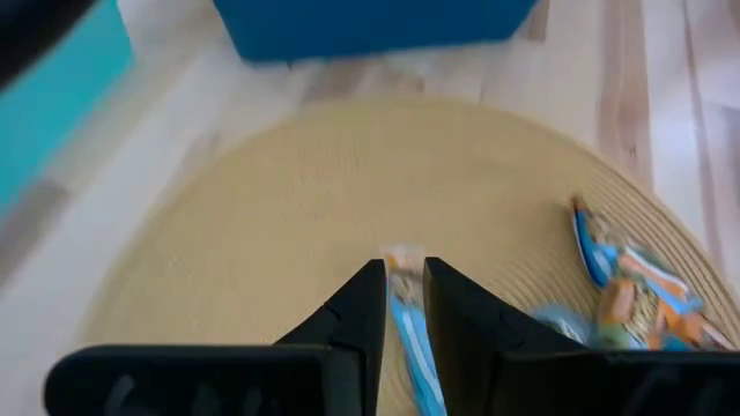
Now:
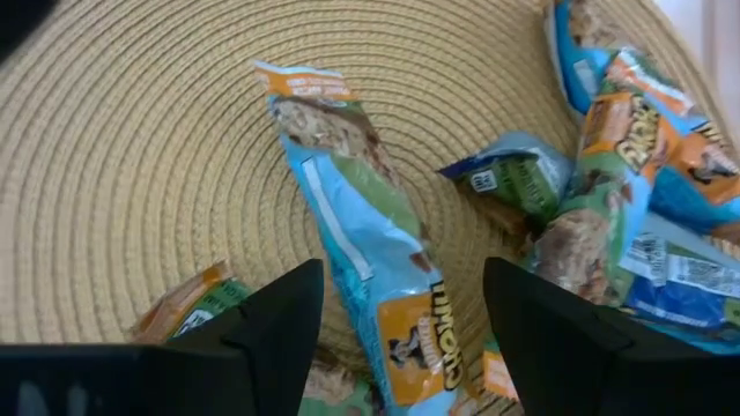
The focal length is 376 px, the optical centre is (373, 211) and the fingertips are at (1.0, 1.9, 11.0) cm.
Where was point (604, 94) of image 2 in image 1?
[616, 278]
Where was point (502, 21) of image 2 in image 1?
[543, 216]
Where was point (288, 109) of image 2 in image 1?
[396, 278]
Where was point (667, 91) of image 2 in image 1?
[668, 277]
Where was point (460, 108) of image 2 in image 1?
[511, 277]
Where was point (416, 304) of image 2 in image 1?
out of view
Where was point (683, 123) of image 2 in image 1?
[681, 305]
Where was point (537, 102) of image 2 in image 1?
[569, 277]
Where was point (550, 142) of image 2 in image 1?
[580, 308]
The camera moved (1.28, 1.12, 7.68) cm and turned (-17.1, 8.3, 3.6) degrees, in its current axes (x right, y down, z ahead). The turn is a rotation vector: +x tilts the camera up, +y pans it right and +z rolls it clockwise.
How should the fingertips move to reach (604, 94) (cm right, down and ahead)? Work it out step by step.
Same point in image 1: (616, 278)
Lens distortion: small
Corrected for the turn = (616, 278) rotated by (17.1, -8.3, -3.6) degrees = (544, 151)
Shift in x = 544 - 604 = -60 px
Pixels from centre = 544 - 373 = 171 px
Depth = (focal length * move right - pixels from centre * move ahead) / shift = (376 * 1.28 - 171 * 7.68) / (-60) = (481.28 - 1313.28) / (-60) = -832 / (-60) = 13.9 cm
Right of the camera ≈ 8.7 cm
Down from the camera ≈ -4.4 cm
Offset = (right, down, depth) - fingertips = (8.7, -4.4, 13.9) - (1.0, 1.9, 11.0) = (7.7, -6.3, 2.9) cm
Between the fingers? no
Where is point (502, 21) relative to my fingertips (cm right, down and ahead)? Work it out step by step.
Same point in image 1: (543, 216)
Lens distortion: small
Corrected for the turn = (543, 216) rotated by (17.1, -8.3, -3.6) degrees = (483, 94)
Shift in y = 94 - 21 = 73 px
Pixels from centre = 94 - 211 = -117 px
Depth = (focal length * move down - pixels from centre * move ahead) / shift = (376 * 1.12 - (-117) * 7.68) / 73 = (421.12 - (-898.56)) / 73 = 1319.68 / 73 = 18.1 cm
Right of the camera ≈ 6.3 cm
Down from the camera ≈ -9.3 cm
Offset = (right, down, depth) - fingertips = (6.3, -9.3, 18.1) - (1.0, 1.9, 11.0) = (5.3, -11.2, 7.1) cm
Between the fingers? no
